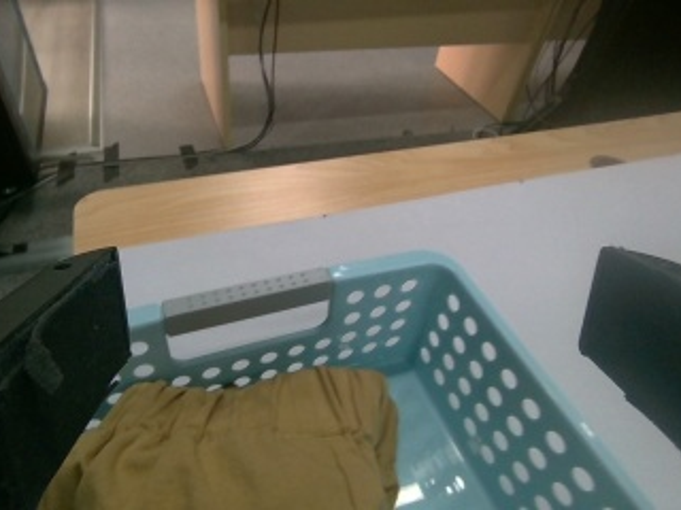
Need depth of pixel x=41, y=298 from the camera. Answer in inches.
roughly 2.5in
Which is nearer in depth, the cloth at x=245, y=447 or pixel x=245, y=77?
the cloth at x=245, y=447
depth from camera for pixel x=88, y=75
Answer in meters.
roughly 1.923m
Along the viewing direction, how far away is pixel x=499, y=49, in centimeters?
roughly 191.4cm
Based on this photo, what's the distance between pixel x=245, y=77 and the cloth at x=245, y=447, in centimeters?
roughly 207.2cm
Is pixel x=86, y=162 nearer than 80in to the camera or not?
yep
